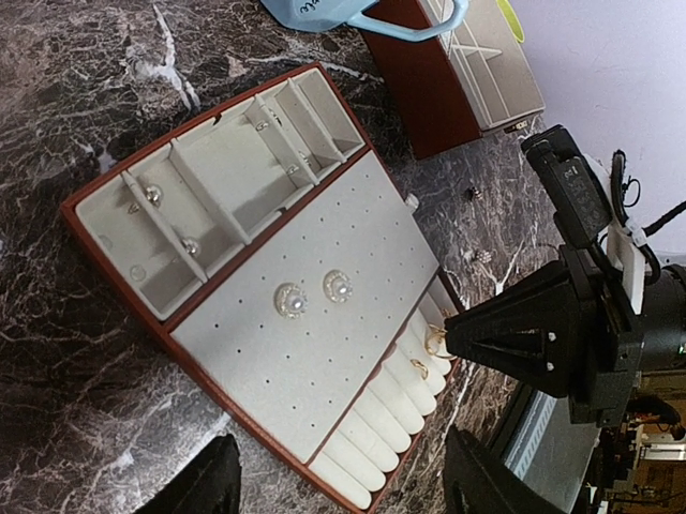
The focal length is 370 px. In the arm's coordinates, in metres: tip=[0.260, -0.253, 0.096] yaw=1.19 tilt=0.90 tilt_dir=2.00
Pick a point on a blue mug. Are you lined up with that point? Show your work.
Blue mug: pixel (301, 15)
Spot straight below the gripper: (244, 412)
Offset right in the image ≈ 0.021 m
Offset up in the image ≈ 0.214 m
Image right, in the arm's axes = (cos(yaw), sin(yaw)) = (cos(1.19), sin(1.19)) = (0.372, 0.928)
Image up, in the arm's axes = (-sin(yaw), cos(yaw)) = (-0.928, 0.372)
Move = offset right * image right + offset up * image up = 0.021 * (0.372, 0.928) + 0.214 * (-0.928, 0.372) = (-0.191, 0.099) m
New position = tip + move = (0.260, -0.253) + (-0.191, 0.099) = (0.069, -0.154) m
Length of the move = sqrt((-0.191)^2 + 0.099^2) = 0.215 m
Lined up (within 0.02 m)? 0.215 >= 0.02, so no
